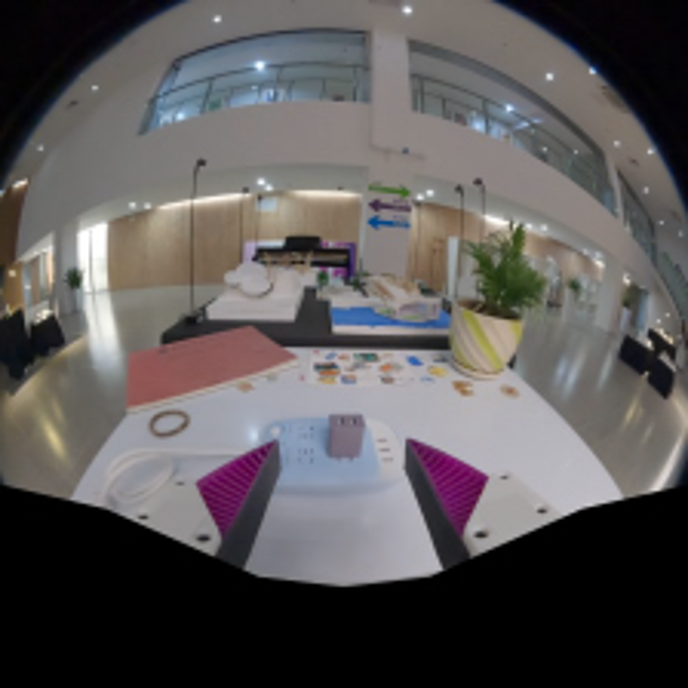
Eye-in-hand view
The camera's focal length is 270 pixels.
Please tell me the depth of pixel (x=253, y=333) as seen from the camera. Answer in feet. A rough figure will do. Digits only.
2
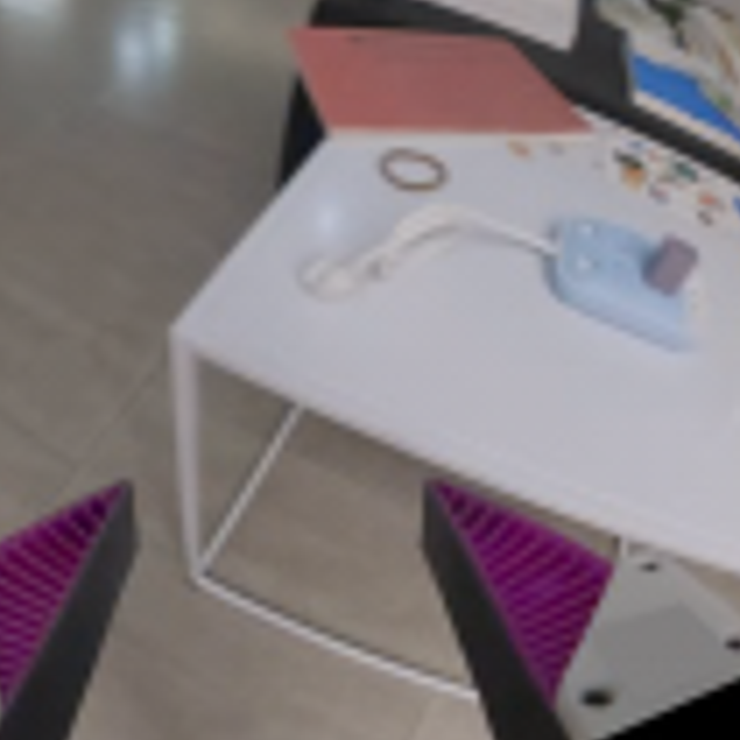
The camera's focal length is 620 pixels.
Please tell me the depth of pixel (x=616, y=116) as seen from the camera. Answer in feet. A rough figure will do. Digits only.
3
